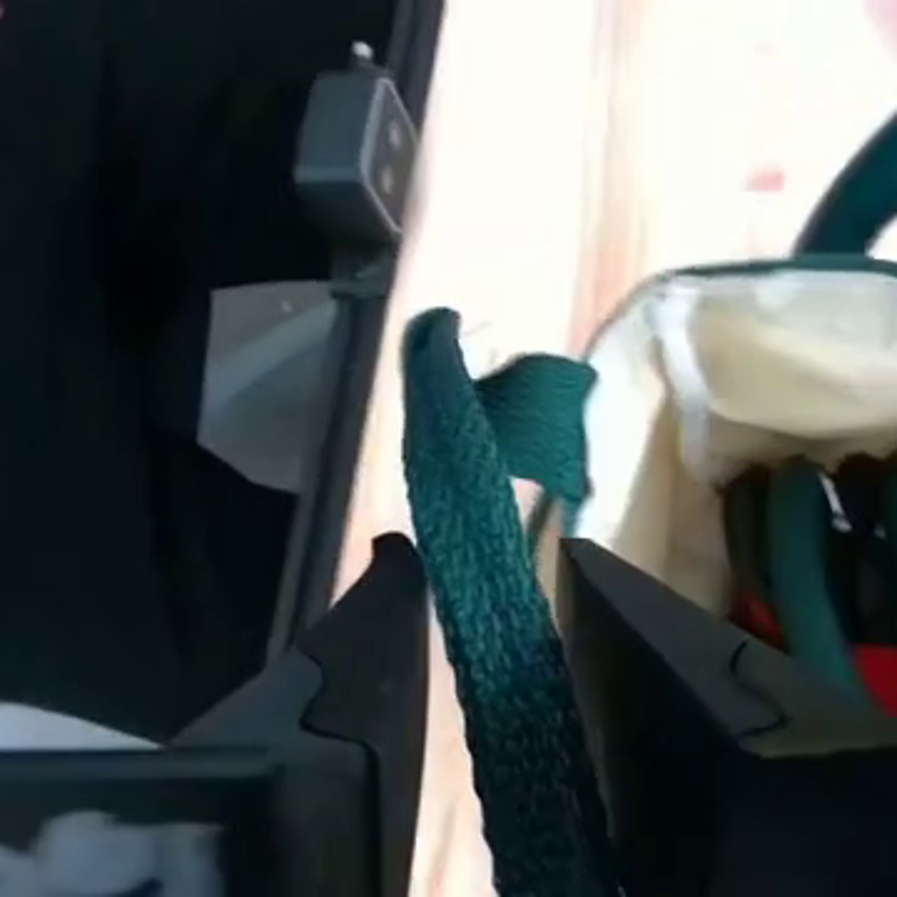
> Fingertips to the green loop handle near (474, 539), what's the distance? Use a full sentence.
Right now, the green loop handle near (474, 539) is 1.4 cm from the gripper tips.
